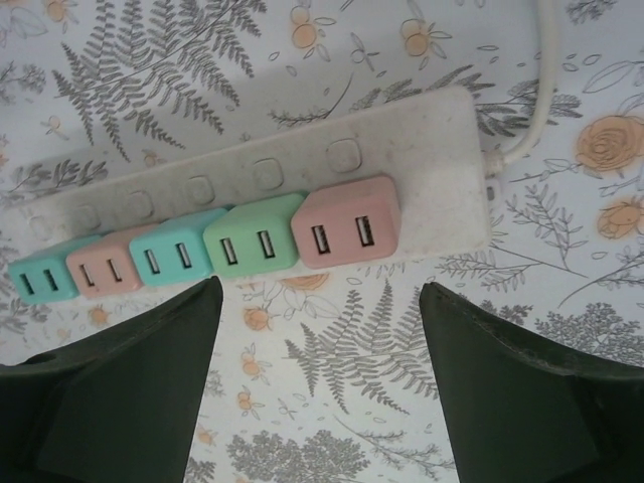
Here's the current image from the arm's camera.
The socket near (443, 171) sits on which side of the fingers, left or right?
Measured against the claw, the socket near (443, 171) lies right.
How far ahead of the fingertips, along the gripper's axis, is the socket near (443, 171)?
Along the gripper's pointing direction, the socket near (443, 171) lies ahead of the fingertips by 2.4 inches.
